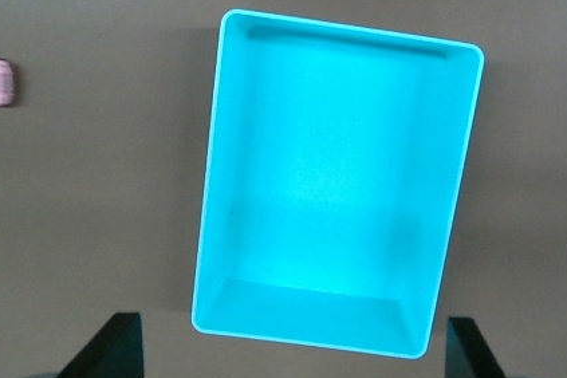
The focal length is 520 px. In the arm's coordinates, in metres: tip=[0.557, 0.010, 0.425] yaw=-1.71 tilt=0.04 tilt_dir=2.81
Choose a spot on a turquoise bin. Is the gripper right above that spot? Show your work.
Turquoise bin: pixel (343, 122)
Where the gripper would land: (322, 133)
Error right in the image ≈ 0.024 m
Error up in the image ≈ 0.011 m
Image right, in the arm's axes = (cos(yaw), sin(yaw)) = (cos(-1.71), sin(-1.71)) = (-0.139, -0.990)
Image up, in the arm's axes = (-sin(yaw), cos(yaw)) = (0.990, -0.139)
Move = error right × image right + error up × image up = 0.024 × (-0.139, -0.990) + 0.011 × (0.990, -0.139) = (0.008, -0.025) m
Goal = tip + move = (0.557, 0.010) + (0.008, -0.025) = (0.565, -0.015) m
Length of the move = √(0.008² + (-0.025)²) = 0.026 m
Lined up (within 0.02 m)? 0.026 ≥ 0.02, so no
